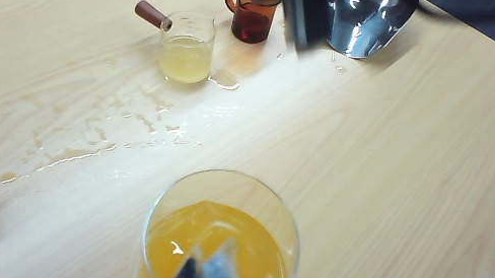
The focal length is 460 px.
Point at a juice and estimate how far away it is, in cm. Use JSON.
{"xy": [186, 56], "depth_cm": 51.0}
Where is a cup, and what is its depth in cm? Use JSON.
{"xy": [253, 16], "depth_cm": 55.7}
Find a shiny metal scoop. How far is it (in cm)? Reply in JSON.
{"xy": [368, 11], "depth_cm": 63.0}
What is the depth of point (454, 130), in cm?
54.6
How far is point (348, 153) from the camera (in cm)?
49.2
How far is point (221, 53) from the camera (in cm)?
56.5
